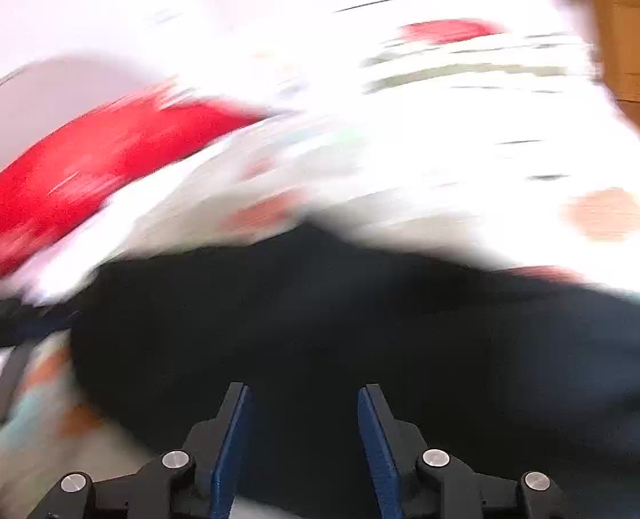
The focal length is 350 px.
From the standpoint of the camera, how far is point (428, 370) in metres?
0.164

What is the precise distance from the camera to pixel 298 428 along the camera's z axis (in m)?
0.166

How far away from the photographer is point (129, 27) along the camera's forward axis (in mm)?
1504

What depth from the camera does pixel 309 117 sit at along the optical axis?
61.9cm

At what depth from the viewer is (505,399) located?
0.451 feet

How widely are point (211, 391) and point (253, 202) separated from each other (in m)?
0.254

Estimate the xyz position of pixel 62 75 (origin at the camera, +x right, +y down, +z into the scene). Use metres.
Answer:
(-1.233, -0.964, 1.220)

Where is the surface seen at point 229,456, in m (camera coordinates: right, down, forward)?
(-0.024, 0.052, 0.080)

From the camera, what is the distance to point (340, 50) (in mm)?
697

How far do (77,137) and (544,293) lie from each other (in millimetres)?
931

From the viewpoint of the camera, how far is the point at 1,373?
315mm

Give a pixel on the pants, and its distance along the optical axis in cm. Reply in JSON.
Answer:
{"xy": [408, 341], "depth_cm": 18.2}

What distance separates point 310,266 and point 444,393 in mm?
133

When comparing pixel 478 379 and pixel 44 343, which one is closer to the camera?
pixel 478 379

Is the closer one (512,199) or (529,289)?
(529,289)

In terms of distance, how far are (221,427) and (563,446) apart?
14.0 centimetres

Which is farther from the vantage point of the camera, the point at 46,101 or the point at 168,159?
the point at 46,101

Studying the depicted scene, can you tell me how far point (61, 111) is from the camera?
1.264 m
